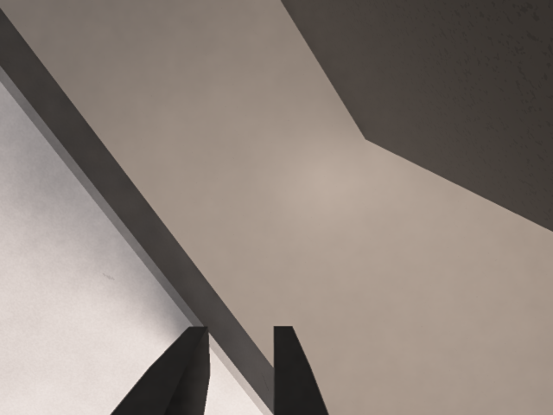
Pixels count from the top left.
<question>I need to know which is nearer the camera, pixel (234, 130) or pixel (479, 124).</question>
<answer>Pixel (479, 124), by the look of it.</answer>
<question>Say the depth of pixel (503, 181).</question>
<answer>0.297 m, roughly.</answer>
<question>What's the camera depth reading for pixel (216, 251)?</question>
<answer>That's 1.089 m.</answer>
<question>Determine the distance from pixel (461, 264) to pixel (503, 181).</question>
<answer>Just about 0.855 m.</answer>
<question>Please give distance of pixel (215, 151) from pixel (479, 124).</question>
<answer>I get 0.807 m.</answer>
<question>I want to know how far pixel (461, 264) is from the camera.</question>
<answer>Estimated at 1.064 m.</answer>
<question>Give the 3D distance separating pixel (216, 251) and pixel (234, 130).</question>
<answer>~0.337 m</answer>
